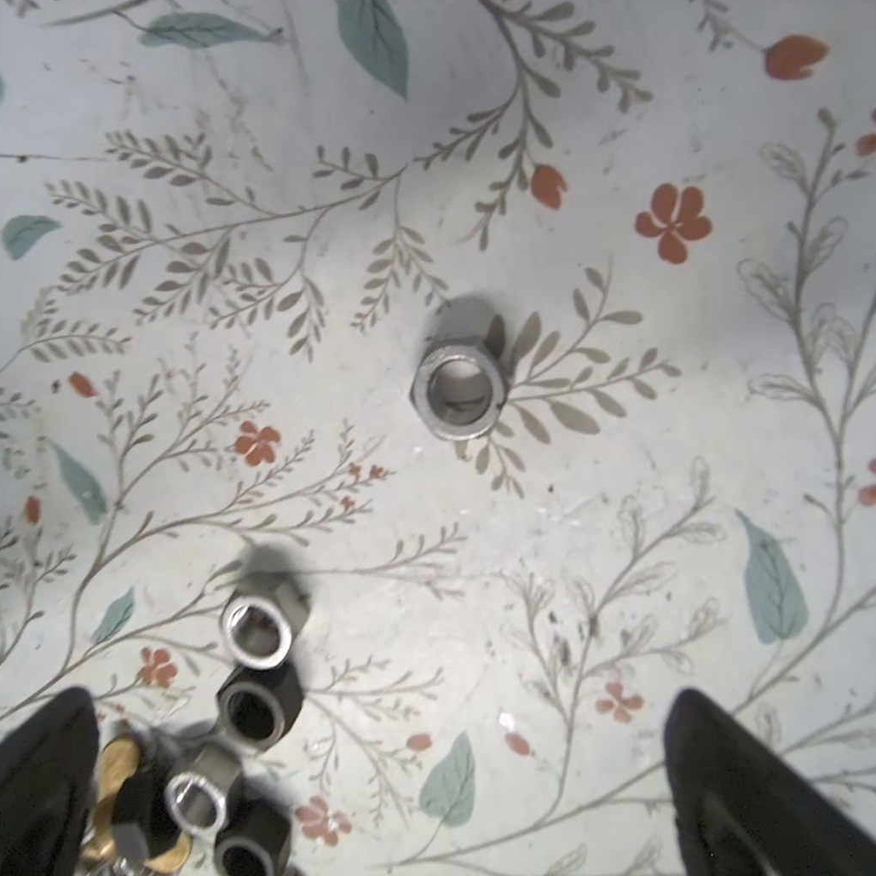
the silver nut at (x=459, y=389) depth along approach from the gripper tips: 8 centimetres.
side offset from the gripper to the black nut at (x=141, y=822): Left 8 centimetres.
sideways offset of the flanged nut at (x=204, y=786) from fingertips: Left 6 centimetres.
forward distance from the gripper tips along the approach axis to the flanged nut at (x=204, y=786): 6 centimetres.
required lateral move for the large threaded nut at (x=261, y=698): Left.
